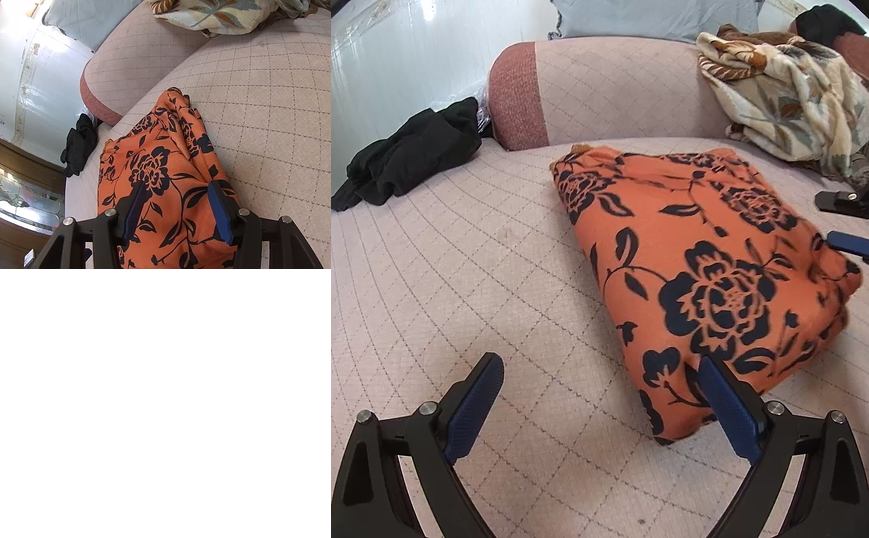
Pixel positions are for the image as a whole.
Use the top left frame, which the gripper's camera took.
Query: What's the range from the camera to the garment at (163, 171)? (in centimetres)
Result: around 15.6 centimetres
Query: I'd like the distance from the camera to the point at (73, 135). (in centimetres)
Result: around 51.8 centimetres
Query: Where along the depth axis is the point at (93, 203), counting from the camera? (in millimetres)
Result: around 375 millimetres
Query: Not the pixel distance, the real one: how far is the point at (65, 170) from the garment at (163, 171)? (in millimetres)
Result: around 799 millimetres
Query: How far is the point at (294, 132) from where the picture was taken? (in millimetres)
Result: around 116 millimetres
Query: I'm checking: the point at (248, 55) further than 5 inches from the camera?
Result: yes
